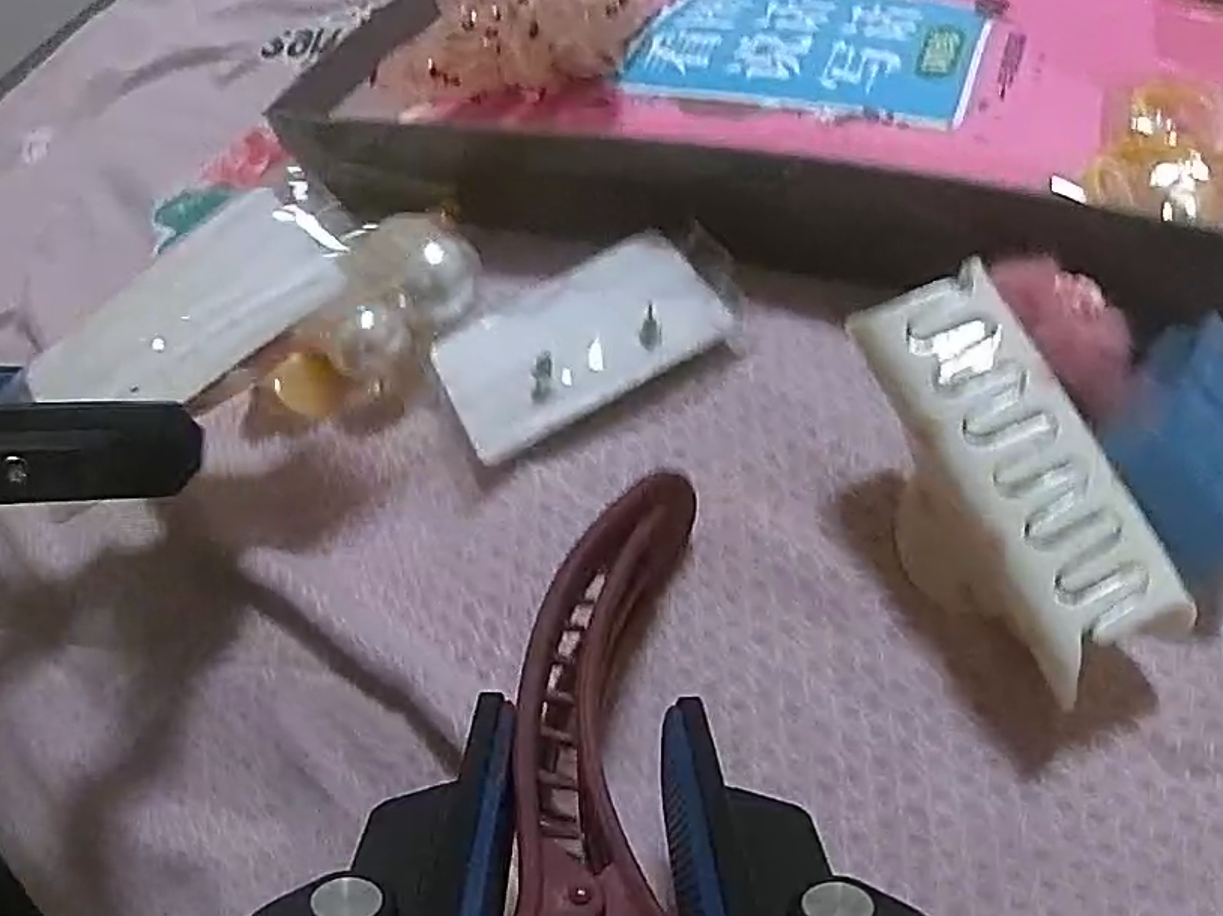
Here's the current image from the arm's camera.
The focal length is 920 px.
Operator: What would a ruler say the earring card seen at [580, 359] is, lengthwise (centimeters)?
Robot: approximately 6.7 centimeters
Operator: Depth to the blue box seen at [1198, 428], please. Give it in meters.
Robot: approximately 0.135 meters
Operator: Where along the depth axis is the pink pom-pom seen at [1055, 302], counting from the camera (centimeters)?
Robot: approximately 15.8 centimeters
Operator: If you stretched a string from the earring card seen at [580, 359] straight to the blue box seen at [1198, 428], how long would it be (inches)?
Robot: approximately 5.1 inches
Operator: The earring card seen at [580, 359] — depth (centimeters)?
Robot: approximately 20.5 centimeters
